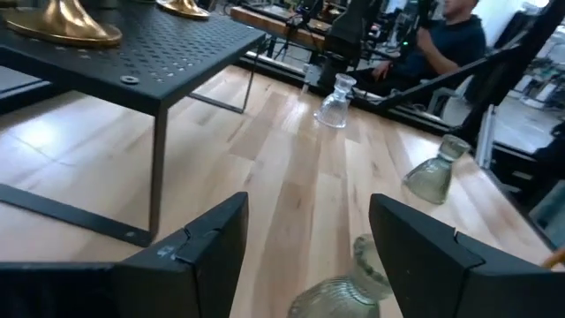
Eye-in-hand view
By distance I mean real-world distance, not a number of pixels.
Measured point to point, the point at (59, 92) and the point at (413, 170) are 20.9 inches apart.
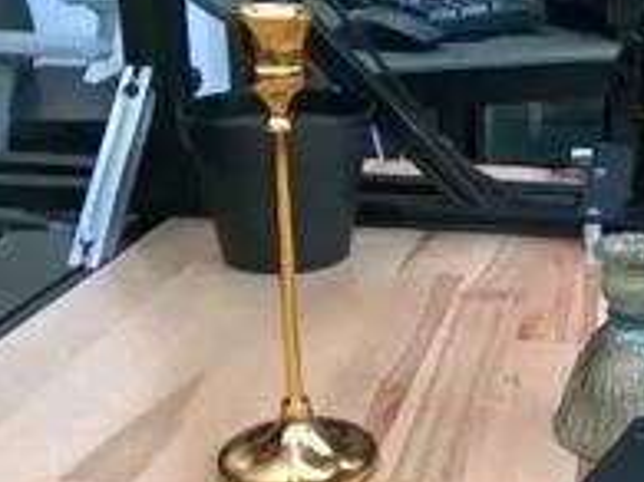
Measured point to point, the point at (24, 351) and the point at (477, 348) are 9.4 inches apart.
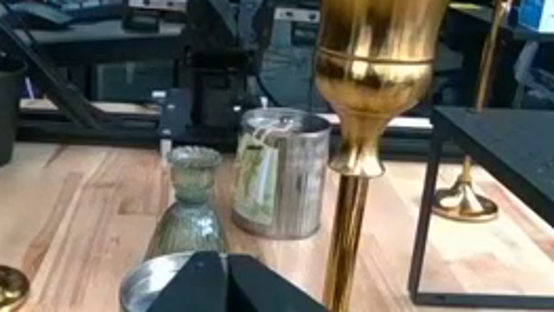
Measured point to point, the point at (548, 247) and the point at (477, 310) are 5.7 inches apart.
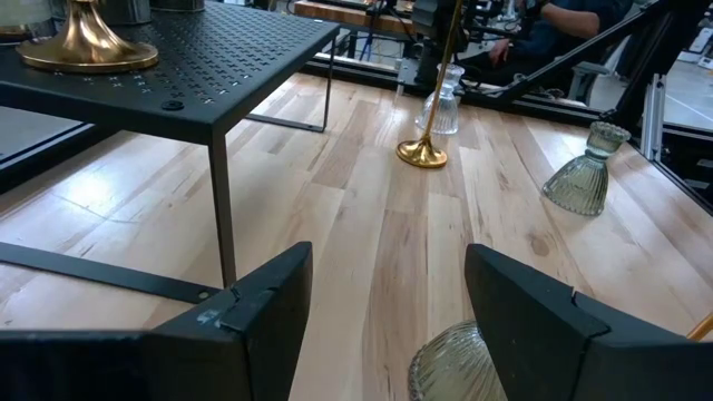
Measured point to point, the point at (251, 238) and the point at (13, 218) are 7.4 inches apart.
